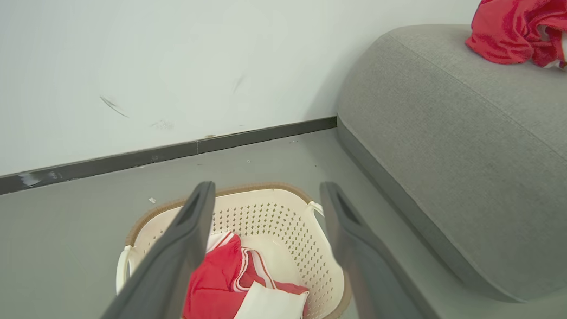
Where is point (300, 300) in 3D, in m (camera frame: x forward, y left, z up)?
(0.413, -0.025, -0.216)

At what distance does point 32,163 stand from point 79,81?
228 mm

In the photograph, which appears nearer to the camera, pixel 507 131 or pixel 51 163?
pixel 507 131

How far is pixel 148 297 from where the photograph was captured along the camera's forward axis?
0.06 m

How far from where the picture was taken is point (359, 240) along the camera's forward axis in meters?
0.08

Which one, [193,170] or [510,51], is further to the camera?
[193,170]

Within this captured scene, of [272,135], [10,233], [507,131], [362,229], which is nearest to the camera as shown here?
[362,229]

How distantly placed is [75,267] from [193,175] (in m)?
0.29

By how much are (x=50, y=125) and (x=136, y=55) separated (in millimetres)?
218

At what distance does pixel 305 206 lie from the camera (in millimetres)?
459

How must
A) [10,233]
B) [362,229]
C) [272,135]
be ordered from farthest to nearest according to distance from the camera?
1. [272,135]
2. [10,233]
3. [362,229]

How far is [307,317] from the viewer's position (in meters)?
0.44

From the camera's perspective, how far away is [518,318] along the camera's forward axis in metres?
0.54

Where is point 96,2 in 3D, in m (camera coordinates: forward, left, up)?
(0.375, 0.280, 0.235)

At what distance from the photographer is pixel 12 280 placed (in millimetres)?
427

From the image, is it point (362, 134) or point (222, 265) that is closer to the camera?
point (222, 265)

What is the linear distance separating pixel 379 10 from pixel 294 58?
21.9 centimetres

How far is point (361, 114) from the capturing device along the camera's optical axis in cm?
63.3

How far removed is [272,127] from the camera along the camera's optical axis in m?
0.75

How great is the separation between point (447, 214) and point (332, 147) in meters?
0.36

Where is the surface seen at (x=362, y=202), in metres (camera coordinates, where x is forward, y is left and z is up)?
(0.680, -0.197, -0.107)

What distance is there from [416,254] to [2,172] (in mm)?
887

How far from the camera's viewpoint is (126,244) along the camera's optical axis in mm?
348
